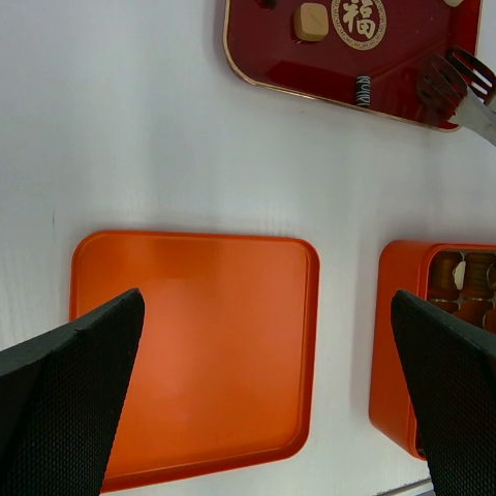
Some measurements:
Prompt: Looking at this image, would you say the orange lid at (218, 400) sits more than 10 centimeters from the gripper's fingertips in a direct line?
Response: yep

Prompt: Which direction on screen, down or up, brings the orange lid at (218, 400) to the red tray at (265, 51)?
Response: up

